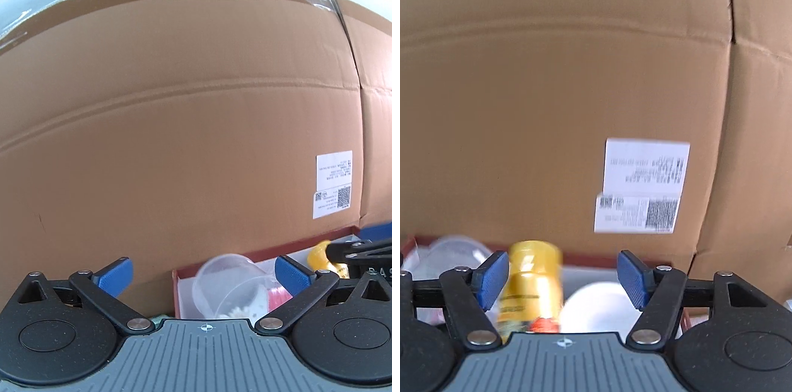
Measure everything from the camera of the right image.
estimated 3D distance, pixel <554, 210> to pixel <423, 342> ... 212 millimetres
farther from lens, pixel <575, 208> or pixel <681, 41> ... pixel <575, 208>
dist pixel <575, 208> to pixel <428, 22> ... 223 millimetres
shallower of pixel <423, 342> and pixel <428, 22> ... pixel <423, 342>
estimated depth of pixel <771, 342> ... 52 millimetres
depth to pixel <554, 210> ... 260 millimetres
